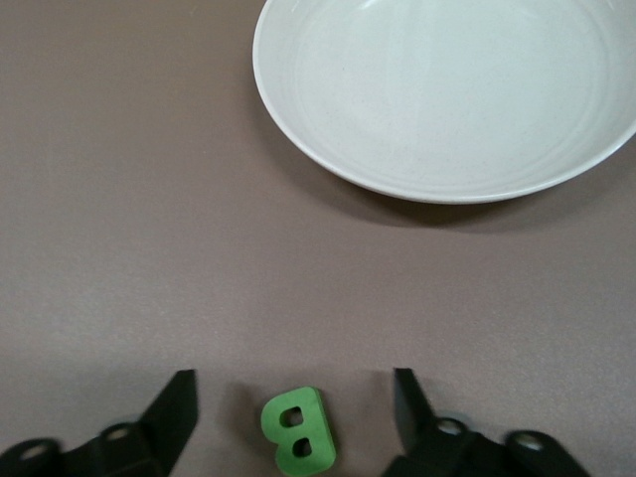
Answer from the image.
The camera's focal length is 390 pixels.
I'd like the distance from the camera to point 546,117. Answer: 19.1 cm
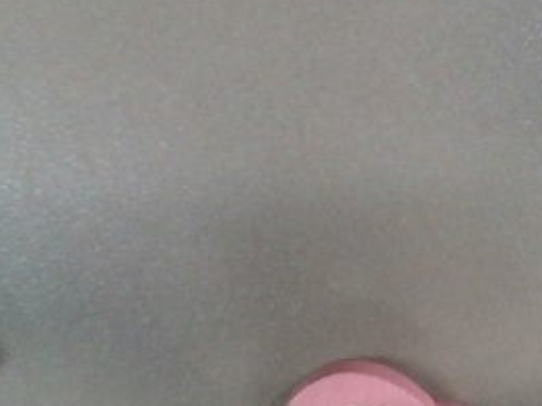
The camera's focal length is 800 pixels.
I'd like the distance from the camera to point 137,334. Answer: 16.2 cm
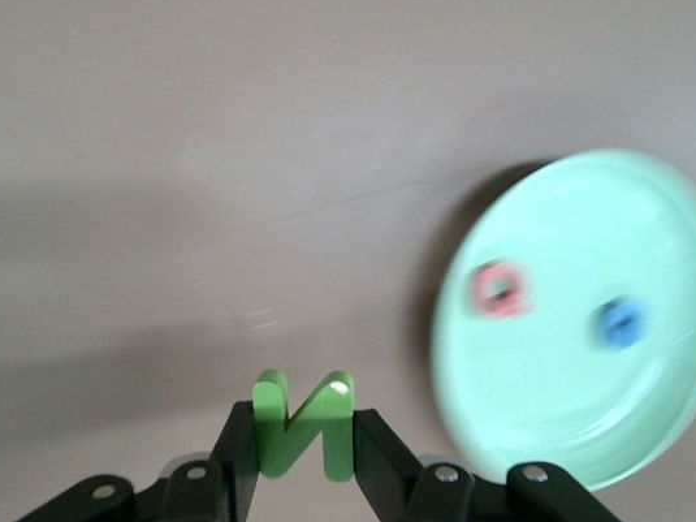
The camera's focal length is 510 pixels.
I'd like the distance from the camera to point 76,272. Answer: 22.9 cm
